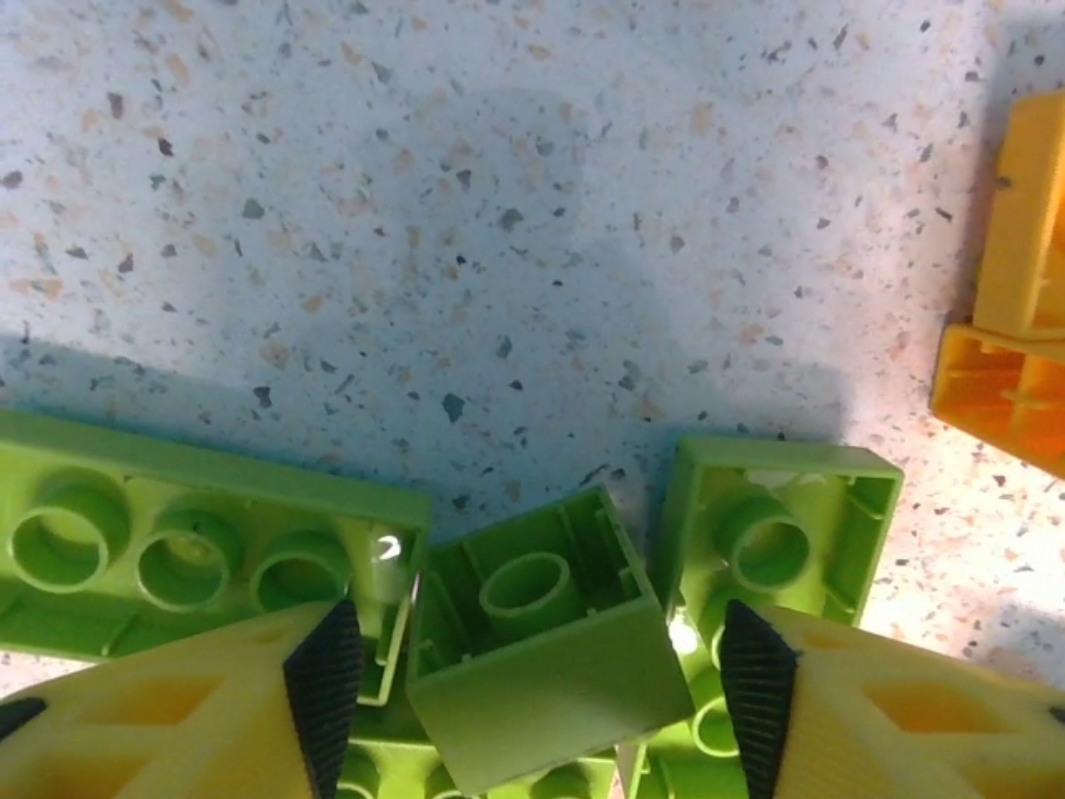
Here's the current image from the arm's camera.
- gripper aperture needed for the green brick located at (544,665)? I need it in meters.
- Just about 0.031 m.
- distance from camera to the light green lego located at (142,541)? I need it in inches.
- It's roughly 3.5 in from the lens.
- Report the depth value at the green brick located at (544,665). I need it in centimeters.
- Its depth is about 7.6 cm.
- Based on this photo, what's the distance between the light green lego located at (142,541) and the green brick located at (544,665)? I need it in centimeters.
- 5.8 cm or so.
